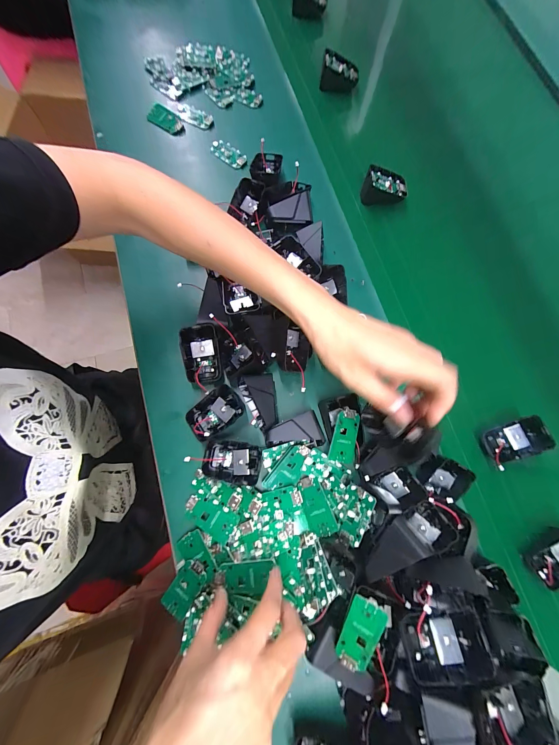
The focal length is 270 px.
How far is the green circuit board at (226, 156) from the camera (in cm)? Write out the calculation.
Opposite edges: (212, 143), (246, 165)
Actual size ≈ 6.7 cm
Size in pixels = sqrt((246 - 212)^2 + (165 - 143)^2) = 40 px
Depth = focal length * actual size / size in pixels = 270 * 6.7 / 40 = 45.2 cm
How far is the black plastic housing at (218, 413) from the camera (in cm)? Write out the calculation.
Opposite edges: (190, 429), (239, 397)
Actual size ≈ 7.2 cm
Size in pixels = sqrt((239 - 190)^2 + (429 - 397)^2) = 59 px
Depth = focal length * actual size / size in pixels = 270 * 7.2 / 59 = 32.9 cm
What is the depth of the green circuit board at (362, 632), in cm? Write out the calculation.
Opposite edges: (375, 600), (347, 667)
Actual size ≈ 6.9 cm
Size in pixels = sqrt((375 - 347)^2 + (667 - 600)^2) = 73 px
Depth = focal length * actual size / size in pixels = 270 * 6.9 / 73 = 25.5 cm
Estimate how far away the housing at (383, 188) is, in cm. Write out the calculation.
Opposite edges: (360, 190), (407, 189)
Actual size ≈ 7.5 cm
Size in pixels = sqrt((407 - 360)^2 + (190 - 189)^2) = 47 px
Depth = focal length * actual size / size in pixels = 270 * 7.5 / 47 = 43.1 cm
